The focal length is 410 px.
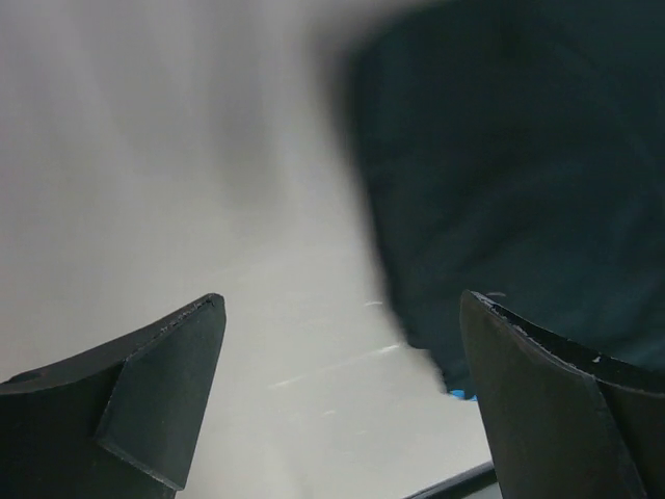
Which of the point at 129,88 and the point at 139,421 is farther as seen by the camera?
the point at 129,88

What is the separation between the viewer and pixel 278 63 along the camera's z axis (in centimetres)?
18.7

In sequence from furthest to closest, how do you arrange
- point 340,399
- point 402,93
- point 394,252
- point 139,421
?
point 340,399
point 394,252
point 402,93
point 139,421

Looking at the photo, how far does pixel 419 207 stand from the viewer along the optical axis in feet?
0.724

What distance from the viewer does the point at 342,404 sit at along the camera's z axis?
0.293 metres

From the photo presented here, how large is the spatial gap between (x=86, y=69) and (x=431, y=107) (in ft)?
0.508

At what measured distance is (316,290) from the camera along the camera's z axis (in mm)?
246

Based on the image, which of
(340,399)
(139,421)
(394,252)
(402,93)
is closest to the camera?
(139,421)

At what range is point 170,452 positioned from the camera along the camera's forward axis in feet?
0.340

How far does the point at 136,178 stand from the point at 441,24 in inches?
6.28

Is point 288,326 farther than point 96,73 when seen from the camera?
Yes

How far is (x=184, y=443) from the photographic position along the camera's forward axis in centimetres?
11.3

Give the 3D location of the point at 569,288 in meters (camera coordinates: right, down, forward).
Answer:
(0.156, 0.026, 0.271)

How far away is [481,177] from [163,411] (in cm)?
19.1

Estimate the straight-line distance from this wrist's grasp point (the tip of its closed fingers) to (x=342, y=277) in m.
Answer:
0.097

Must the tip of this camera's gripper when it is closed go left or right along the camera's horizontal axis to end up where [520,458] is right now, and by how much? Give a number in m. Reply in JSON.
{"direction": "right", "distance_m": 0.044}

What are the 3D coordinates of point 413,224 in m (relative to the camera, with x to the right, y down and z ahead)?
(0.041, -0.014, 0.224)

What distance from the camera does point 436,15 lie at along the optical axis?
0.185 metres

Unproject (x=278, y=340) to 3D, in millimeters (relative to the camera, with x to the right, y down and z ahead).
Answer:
(-37, 56, 252)

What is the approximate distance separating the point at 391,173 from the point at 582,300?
0.176 m

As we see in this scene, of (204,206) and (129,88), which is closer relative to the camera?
(129,88)

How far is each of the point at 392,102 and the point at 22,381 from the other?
176mm

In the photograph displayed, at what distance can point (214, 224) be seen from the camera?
210 millimetres

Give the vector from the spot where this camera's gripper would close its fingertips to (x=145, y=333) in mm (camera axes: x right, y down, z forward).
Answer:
(-50, 2, -46)

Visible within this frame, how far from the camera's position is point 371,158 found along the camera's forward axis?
0.204 metres

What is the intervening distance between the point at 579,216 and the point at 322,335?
17.7 centimetres

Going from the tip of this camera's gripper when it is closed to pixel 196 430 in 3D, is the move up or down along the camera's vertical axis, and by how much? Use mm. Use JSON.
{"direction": "down", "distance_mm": 36}
